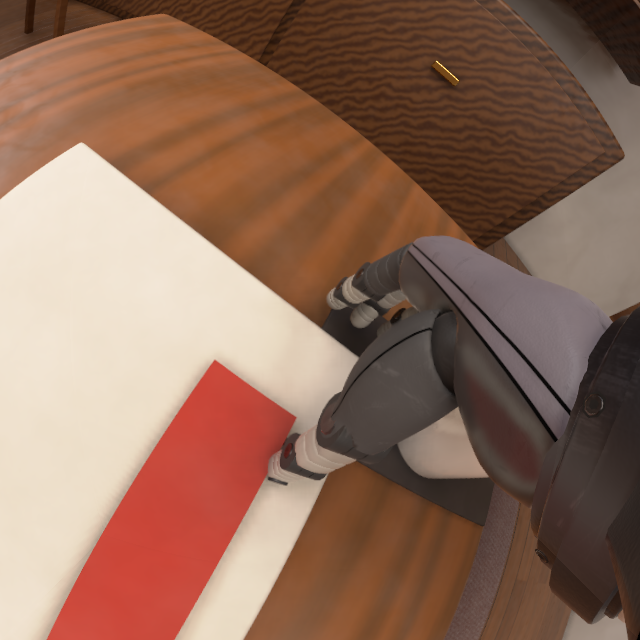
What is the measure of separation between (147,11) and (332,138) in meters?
1.50

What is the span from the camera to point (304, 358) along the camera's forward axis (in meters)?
0.17

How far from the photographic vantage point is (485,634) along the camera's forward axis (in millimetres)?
632

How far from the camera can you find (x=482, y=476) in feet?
0.54

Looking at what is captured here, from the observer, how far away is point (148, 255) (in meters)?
0.15

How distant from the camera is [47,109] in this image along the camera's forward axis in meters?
0.15

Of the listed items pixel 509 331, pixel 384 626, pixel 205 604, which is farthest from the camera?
pixel 384 626

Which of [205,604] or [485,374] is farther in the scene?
[205,604]

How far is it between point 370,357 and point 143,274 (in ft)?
0.40

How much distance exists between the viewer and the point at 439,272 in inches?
3.50

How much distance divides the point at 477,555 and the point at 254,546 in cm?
104.9

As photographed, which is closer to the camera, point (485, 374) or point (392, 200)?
point (485, 374)

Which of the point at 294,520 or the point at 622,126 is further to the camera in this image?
the point at 622,126

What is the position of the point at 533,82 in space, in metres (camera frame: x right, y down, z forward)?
(0.648, -0.721, 0.616)

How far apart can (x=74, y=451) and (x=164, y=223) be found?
0.13 metres

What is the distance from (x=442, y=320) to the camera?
0.08m

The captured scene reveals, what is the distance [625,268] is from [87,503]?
8.381 feet

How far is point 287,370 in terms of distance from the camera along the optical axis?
0.547 feet

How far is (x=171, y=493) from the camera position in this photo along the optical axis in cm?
11.1

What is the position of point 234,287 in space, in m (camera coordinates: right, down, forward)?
(-0.047, -0.018, 0.168)

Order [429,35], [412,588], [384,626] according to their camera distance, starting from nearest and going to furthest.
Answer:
1. [384,626]
2. [412,588]
3. [429,35]

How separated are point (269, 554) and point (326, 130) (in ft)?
1.28

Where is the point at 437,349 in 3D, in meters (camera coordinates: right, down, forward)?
(0.029, 0.007, 0.074)
